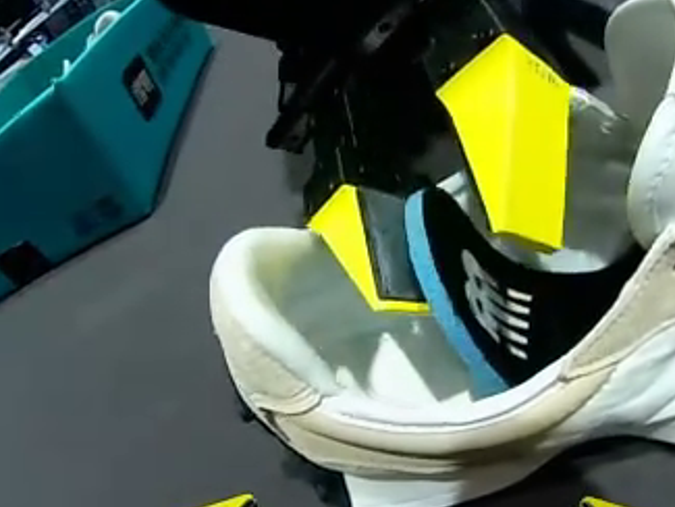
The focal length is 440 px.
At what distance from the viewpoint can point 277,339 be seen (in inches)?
4.08

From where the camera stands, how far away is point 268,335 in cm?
10.3

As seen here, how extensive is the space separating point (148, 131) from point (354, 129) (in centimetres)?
30.4

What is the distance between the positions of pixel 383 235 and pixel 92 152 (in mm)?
279

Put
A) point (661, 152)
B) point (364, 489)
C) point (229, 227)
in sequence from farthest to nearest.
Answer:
point (229, 227), point (364, 489), point (661, 152)

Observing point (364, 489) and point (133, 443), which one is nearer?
point (364, 489)

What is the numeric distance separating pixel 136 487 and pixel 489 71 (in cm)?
24.8

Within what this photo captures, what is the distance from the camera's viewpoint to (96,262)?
0.336 m

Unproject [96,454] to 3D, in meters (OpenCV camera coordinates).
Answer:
(-0.157, 0.110, 0.224)

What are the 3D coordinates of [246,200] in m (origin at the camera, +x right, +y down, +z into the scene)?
(-0.066, -0.039, 0.313)

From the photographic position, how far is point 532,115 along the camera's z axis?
0.078m

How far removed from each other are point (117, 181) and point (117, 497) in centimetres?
22.4

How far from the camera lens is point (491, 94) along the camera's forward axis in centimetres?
8.0

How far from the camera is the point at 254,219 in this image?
0.297 meters

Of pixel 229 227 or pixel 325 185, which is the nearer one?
pixel 325 185

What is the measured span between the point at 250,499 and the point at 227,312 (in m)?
0.047

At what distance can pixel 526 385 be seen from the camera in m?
0.094

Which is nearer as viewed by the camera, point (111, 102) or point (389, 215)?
point (389, 215)

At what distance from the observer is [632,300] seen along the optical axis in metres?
0.083

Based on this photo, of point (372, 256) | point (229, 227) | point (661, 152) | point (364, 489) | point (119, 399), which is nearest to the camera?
point (661, 152)

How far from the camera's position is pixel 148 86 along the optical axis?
372 mm

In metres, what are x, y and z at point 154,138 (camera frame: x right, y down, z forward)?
(-0.169, -0.110, 0.371)

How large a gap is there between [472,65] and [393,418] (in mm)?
85
